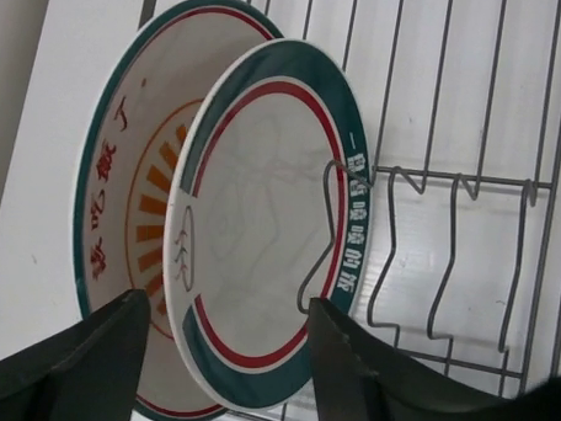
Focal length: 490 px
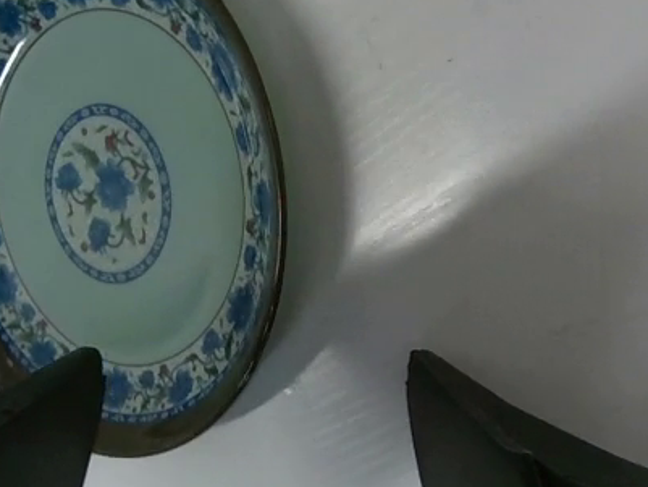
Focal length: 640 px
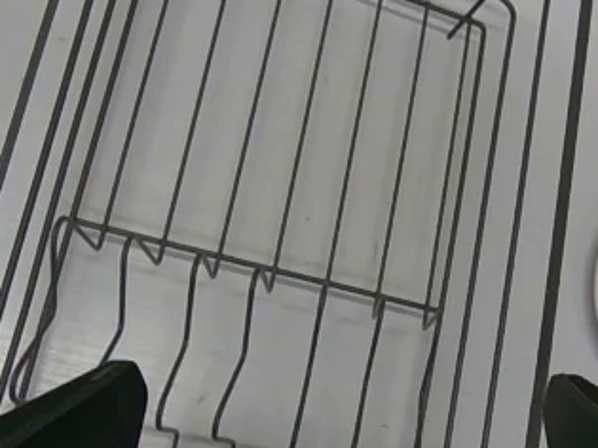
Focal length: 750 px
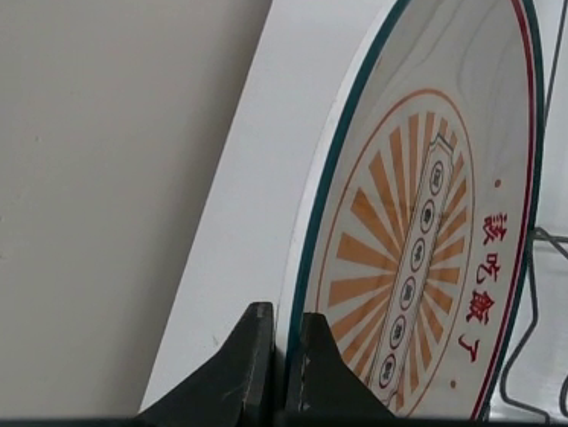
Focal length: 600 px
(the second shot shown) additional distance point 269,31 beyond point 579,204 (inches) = 1.1
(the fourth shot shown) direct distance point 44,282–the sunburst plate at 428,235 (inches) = 10.7
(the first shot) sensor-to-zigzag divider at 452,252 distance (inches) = 12.2
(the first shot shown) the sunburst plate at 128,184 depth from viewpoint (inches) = 7.4
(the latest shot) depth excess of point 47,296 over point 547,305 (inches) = 2.5
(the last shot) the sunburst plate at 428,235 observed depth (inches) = 8.3
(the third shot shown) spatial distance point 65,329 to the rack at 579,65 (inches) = 13.4
